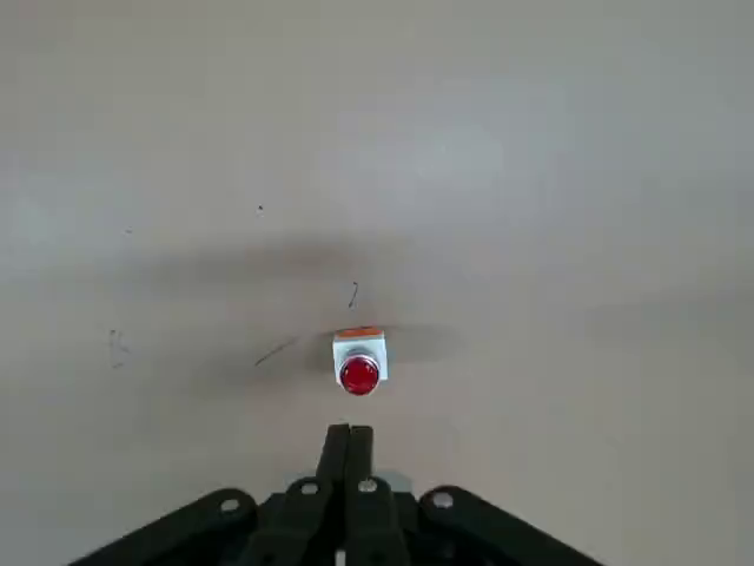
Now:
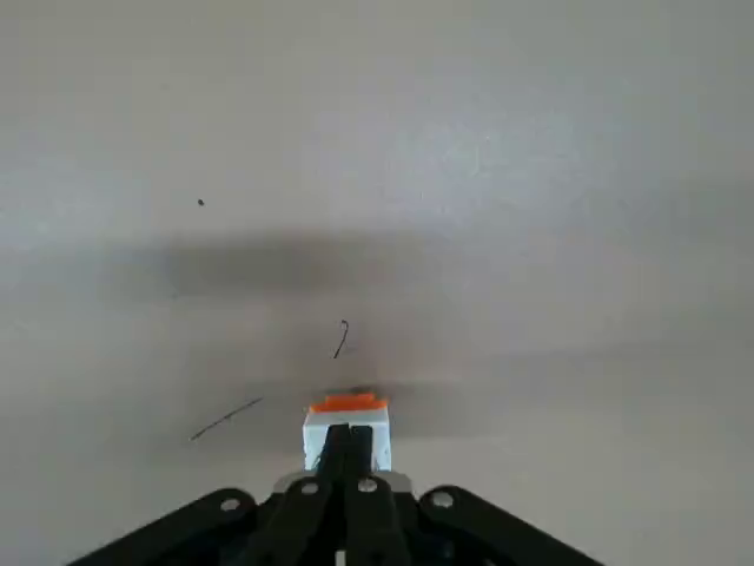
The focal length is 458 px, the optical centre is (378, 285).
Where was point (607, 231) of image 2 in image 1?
[526, 219]
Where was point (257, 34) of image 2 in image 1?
[293, 96]
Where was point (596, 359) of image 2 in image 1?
[523, 304]
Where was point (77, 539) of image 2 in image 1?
[177, 435]
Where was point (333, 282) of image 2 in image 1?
[347, 257]
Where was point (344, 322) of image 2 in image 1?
[355, 283]
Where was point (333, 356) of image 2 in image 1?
[348, 306]
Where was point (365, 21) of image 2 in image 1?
[364, 86]
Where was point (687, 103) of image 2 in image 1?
[575, 133]
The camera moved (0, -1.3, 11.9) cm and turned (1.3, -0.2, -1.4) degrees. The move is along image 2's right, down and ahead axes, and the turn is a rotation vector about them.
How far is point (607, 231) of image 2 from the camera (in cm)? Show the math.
In image 1: (526, 219)
Lens distortion: small
With the camera's turn undone = (526, 219) rotated by (-1.3, 0.2, 1.4) degrees = (529, 233)
Disparity in x = 529 - 607 = -78 px
Pixels from centre = 529 - 378 = 151 px
Depth = (focal length * move right - pixels from centre * move ahead) / disparity = (458 * 0 - 151 * 11.9) / (-78) = (0 - 1796.9) / (-78) = -1796.9 / (-78) = 23.0 cm
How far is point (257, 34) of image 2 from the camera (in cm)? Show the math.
In image 1: (293, 96)
Lens distortion: small
With the camera's turn undone = (293, 96) rotated by (-1.3, 0.2, 1.4) degrees = (300, 106)
Disparity in y = 106 - 34 = 72 px
Pixels from centre = 106 - 285 = -179 px
Depth = (focal length * move down - pixels from centre * move ahead) / disparity = (458 * (-1.3) - (-179) * 11.9) / 72 = (-595.4 - (-2130.1)) / 72 = 1534.7 / 72 = 21.3 cm
